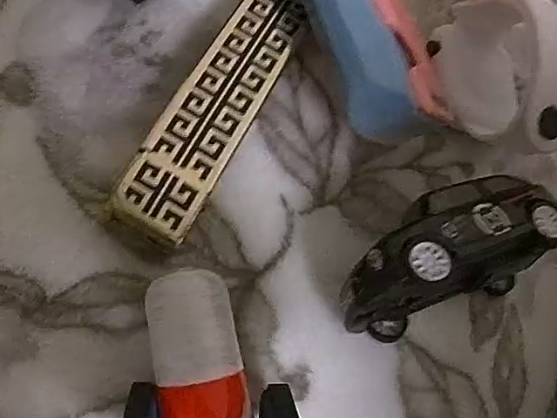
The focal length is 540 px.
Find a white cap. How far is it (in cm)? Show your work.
Location: (203, 362)
Edges: (148, 333), (232, 319)
Apparent size = sqrt((232 - 148)^2 + (333 - 319)^2) = 85 px
True size ≈ 1.9 cm
Distance = focal length * true size / apparent size = 540 * 1.9 / 85 = 12.1 cm
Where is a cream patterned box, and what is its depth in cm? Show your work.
Location: (212, 113)
Edges: (174, 94), (245, 136)
Apparent size = sqrt((245 - 174)^2 + (136 - 94)^2) = 82 px
True size ≈ 2.1 cm
Distance = focal length * true size / apparent size = 540 * 2.1 / 82 = 13.8 cm
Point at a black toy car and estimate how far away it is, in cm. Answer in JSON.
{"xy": [456, 253], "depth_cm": 11.9}
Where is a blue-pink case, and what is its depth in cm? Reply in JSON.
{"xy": [369, 30], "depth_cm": 12.9}
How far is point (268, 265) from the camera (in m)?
0.139
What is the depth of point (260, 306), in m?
0.137
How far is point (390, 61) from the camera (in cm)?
13.0
